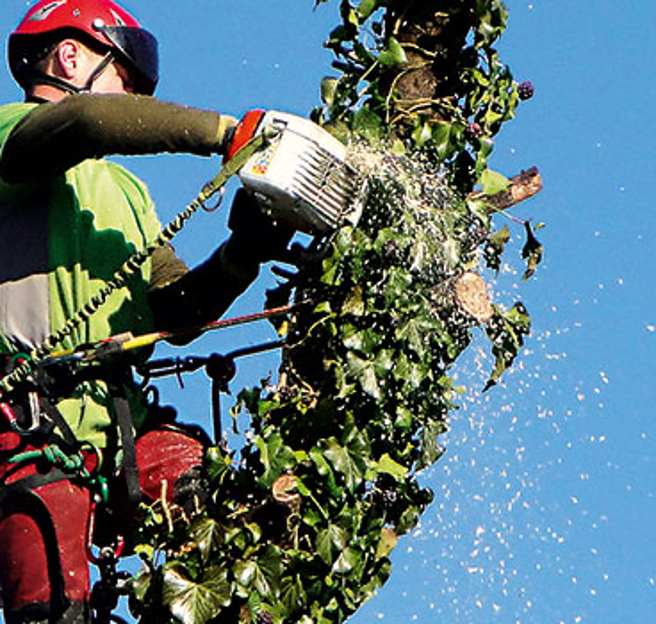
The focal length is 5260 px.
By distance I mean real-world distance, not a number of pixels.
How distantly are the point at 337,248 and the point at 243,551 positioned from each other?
1.14m

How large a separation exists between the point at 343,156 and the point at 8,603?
204 centimetres

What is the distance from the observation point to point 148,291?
62.3ft

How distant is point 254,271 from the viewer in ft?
61.1

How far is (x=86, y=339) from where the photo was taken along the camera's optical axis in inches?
722

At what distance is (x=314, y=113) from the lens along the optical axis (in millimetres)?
17504

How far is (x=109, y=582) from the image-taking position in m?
18.0

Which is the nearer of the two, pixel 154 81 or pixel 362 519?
pixel 362 519

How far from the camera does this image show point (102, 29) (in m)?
19.1

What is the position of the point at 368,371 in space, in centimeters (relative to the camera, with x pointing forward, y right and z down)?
(1673, 13, 19)

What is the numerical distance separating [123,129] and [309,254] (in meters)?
0.75

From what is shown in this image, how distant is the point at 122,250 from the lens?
18655 mm

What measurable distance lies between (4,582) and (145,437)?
3.31 feet

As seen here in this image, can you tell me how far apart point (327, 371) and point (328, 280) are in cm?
30

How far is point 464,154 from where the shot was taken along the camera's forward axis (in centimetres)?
1747

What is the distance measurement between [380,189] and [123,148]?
0.98 meters

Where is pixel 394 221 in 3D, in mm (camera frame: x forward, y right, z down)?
(17112, 218, -293)

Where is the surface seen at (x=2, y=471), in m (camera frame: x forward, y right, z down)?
(18.12, -1.12, 0.55)

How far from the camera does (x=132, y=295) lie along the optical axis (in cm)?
1867
